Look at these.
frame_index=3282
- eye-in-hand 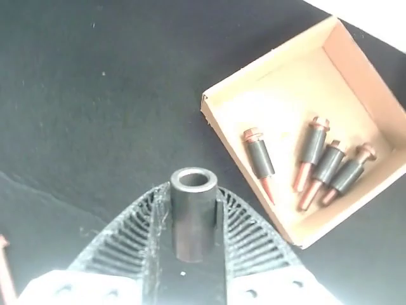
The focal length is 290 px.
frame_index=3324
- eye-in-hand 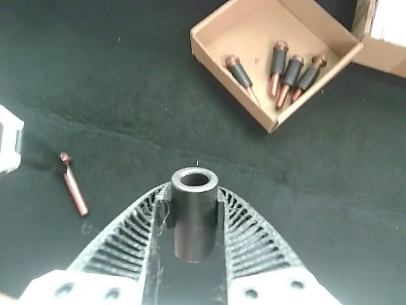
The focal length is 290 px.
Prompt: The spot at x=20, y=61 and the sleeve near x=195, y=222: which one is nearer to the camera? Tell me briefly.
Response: The sleeve near x=195, y=222, I think.

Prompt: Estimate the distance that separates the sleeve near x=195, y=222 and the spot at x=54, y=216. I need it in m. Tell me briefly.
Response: Around 0.283 m, point to point.

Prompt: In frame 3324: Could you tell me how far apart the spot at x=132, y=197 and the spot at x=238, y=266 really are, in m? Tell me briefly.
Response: The distance is about 0.278 m.

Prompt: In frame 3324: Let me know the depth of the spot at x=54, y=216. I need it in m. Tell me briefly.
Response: 0.342 m or so.

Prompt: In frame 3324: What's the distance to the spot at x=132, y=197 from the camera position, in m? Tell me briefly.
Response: 0.347 m.

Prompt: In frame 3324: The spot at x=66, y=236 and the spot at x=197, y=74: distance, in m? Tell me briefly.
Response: Close to 0.261 m.

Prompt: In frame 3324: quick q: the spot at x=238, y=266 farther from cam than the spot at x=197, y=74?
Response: No

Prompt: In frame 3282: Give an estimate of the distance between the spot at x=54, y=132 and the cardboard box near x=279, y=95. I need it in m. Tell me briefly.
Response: The distance is about 0.232 m.

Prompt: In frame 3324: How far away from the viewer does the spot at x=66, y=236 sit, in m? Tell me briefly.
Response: Maybe 0.335 m.

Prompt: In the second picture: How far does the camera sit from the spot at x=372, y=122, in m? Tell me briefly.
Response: Close to 0.374 m.

